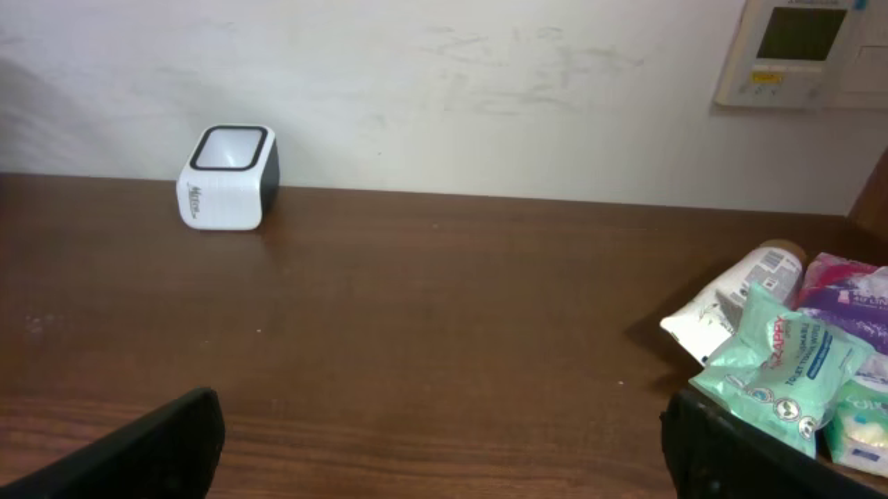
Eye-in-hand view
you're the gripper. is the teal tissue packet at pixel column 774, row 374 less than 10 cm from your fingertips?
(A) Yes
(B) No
(B) No

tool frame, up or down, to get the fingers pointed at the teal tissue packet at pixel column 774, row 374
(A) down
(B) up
(A) down

